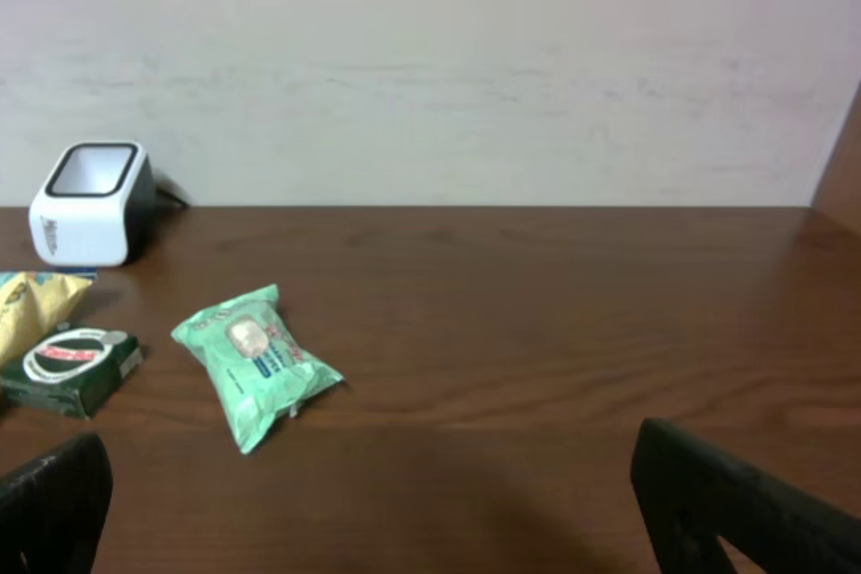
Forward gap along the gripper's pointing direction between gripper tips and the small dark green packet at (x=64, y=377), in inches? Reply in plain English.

Measured along the approach axis, the fingertips are short of the small dark green packet at (x=64, y=377) by 7.8 inches.

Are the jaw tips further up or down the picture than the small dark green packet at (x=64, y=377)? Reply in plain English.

The jaw tips are further down in the picture.

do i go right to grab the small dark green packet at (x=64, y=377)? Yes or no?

no

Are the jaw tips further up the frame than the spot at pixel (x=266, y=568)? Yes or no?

Yes.

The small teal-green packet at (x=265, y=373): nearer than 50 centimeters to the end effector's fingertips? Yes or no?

yes

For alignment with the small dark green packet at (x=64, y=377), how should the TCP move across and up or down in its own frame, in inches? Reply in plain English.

In the gripper frame, pointing the fingers straight at the small dark green packet at (x=64, y=377) calls for a shift of 7.4 inches left and 4.6 inches down.

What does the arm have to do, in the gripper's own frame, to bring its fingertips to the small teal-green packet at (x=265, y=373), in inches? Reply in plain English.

The hand-frame displacement from the fingertips to the small teal-green packet at (x=265, y=373) is 2.3 inches left, 4.4 inches down and 7.6 inches forward.

